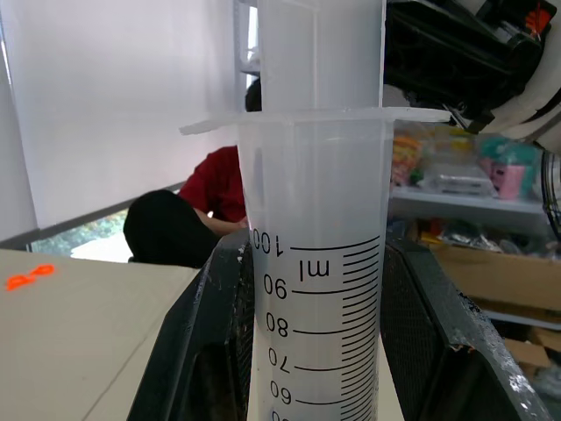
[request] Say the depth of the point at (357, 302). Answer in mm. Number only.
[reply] 79
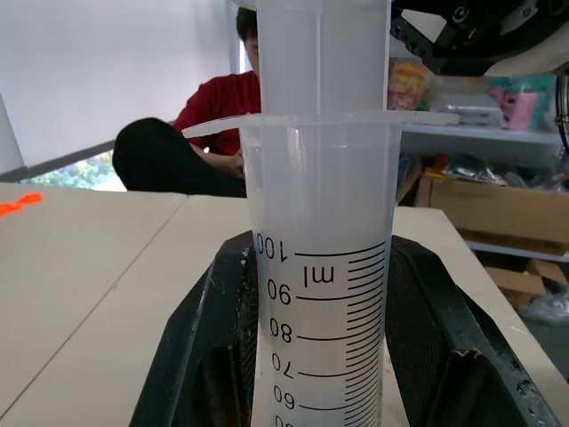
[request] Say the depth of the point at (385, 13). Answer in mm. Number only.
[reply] 70
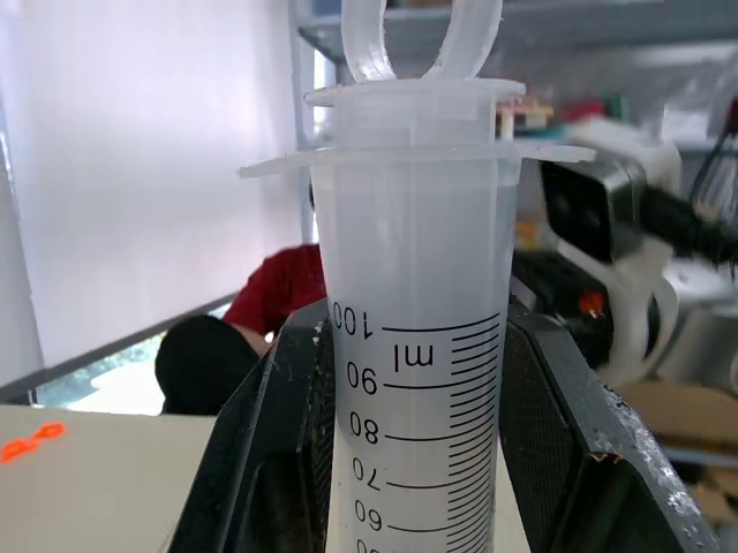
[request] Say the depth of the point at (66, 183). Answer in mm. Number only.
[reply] 857
